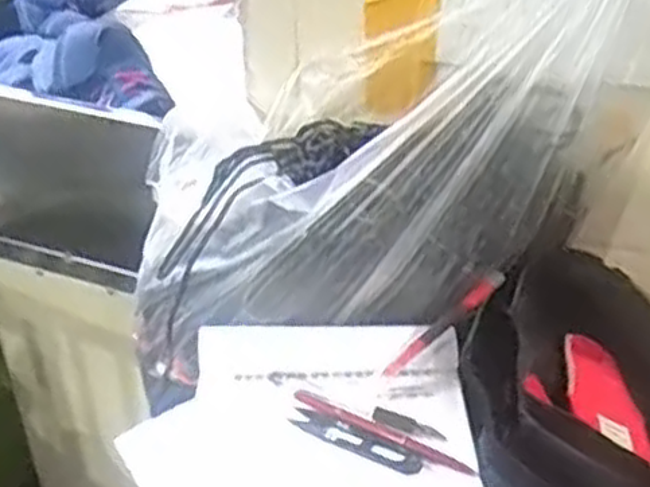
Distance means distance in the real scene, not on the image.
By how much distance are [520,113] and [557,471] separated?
24.3cm

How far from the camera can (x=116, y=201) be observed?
143.1cm

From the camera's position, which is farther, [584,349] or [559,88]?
[584,349]

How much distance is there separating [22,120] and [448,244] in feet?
2.112

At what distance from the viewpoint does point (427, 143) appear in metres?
0.621

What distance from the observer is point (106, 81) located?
39.05 inches

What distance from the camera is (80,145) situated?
1256mm

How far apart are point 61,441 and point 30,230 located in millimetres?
304

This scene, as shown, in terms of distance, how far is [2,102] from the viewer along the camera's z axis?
1.024 meters

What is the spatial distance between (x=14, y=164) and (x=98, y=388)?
31.2 cm

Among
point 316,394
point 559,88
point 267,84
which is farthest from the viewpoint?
point 267,84

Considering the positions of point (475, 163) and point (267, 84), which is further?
point (267, 84)

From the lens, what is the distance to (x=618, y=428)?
2.168 feet

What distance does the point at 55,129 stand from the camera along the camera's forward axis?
3.851 feet

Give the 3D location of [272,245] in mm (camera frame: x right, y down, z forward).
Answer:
(-38, 1, 667)

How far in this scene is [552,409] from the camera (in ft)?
2.092

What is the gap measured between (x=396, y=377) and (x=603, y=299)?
0.653 feet

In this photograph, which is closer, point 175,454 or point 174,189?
point 175,454

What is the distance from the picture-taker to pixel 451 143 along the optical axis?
62.0cm

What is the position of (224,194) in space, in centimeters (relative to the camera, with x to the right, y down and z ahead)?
(-7.7, -3.8, 70.6)

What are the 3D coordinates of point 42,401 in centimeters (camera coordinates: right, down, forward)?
(-39.1, 21.9, 126.4)

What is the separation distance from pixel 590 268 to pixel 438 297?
0.144m

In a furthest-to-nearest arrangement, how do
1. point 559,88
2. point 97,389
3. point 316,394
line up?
point 97,389 → point 316,394 → point 559,88
